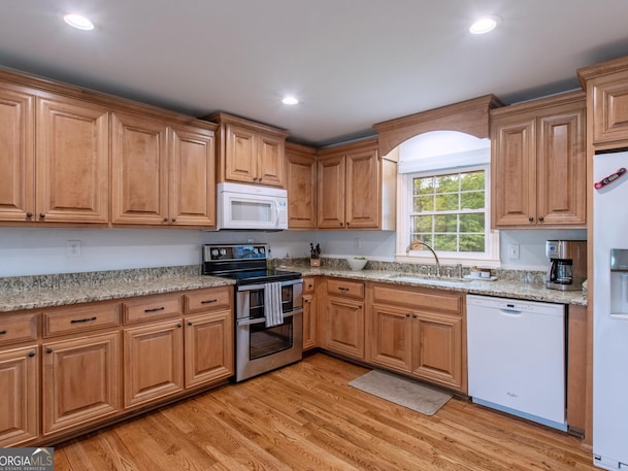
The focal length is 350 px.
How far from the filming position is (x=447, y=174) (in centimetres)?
355

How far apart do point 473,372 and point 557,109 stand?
2.02m

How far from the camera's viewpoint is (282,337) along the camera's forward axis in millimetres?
3361

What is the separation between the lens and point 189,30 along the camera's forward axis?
188 centimetres

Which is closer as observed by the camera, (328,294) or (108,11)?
(108,11)

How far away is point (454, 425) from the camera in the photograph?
94.7 inches

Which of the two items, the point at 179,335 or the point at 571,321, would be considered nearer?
the point at 571,321

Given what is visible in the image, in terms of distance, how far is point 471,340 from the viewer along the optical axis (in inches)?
105

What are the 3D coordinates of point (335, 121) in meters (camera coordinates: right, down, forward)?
(0.21, -1.12, 3.43)

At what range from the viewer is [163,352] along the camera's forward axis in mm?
2579

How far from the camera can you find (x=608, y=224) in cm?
199

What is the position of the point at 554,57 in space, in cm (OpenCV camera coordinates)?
(149, -111, 217)

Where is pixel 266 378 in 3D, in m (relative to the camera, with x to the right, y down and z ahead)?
(-0.43, 1.29, 3.15)

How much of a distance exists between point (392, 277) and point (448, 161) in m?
1.28

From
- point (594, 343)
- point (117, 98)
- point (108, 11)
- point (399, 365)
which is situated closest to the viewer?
point (108, 11)

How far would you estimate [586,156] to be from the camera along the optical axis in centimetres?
228

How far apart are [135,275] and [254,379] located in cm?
137

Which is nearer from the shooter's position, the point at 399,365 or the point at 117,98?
the point at 117,98

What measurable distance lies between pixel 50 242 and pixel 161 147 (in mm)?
1064

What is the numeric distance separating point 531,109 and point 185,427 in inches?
132

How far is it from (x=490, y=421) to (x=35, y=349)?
2.96 m

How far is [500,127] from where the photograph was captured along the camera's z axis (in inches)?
109

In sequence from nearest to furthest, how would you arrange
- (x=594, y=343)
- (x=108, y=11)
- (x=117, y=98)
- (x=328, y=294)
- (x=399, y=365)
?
(x=108, y=11) → (x=594, y=343) → (x=117, y=98) → (x=399, y=365) → (x=328, y=294)
